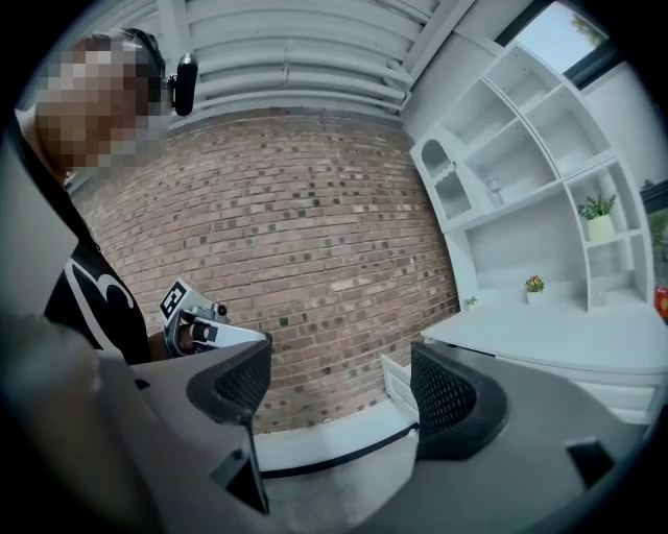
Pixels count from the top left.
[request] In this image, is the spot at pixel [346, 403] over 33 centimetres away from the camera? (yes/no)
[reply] Yes.
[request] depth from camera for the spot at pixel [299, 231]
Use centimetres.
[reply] 78.8 centimetres.
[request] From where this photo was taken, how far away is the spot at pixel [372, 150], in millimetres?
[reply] 1011 millimetres.
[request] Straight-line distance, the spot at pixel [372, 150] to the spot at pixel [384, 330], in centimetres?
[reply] 123.7 centimetres.
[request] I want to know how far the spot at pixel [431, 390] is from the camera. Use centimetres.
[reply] 6.1 centimetres.
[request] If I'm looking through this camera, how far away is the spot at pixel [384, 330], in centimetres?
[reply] 81.4 centimetres.
